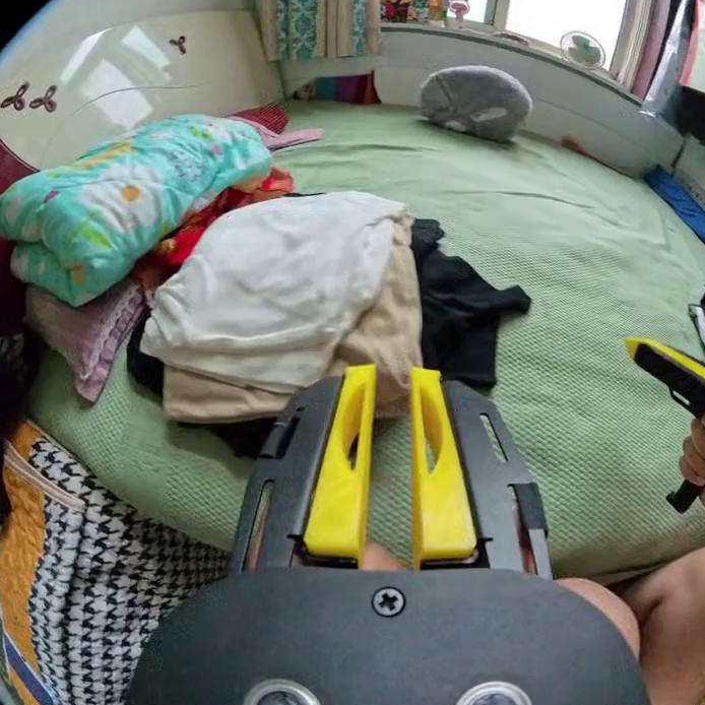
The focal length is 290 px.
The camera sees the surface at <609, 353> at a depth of 362 mm.
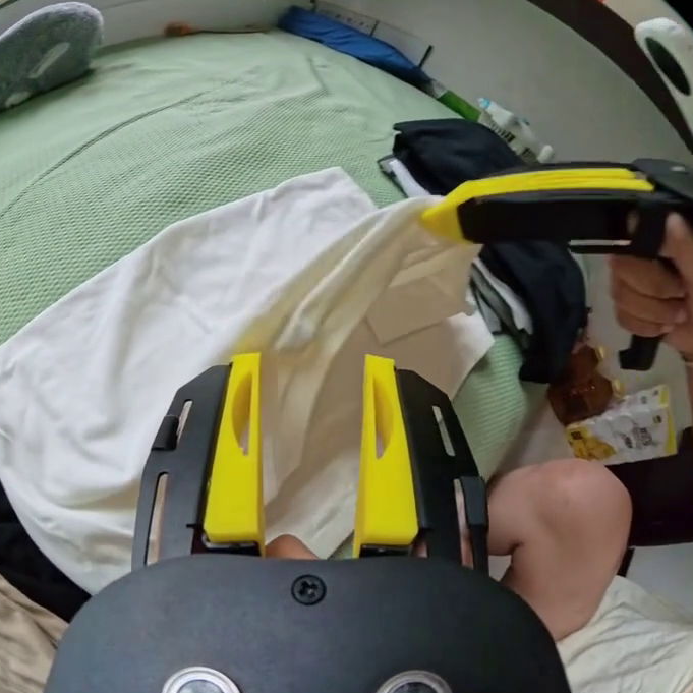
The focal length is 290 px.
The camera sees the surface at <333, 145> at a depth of 499 mm.
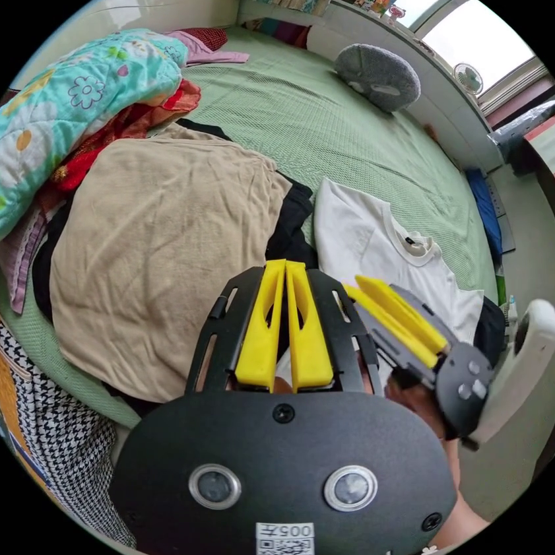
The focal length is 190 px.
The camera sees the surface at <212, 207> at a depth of 220 mm.
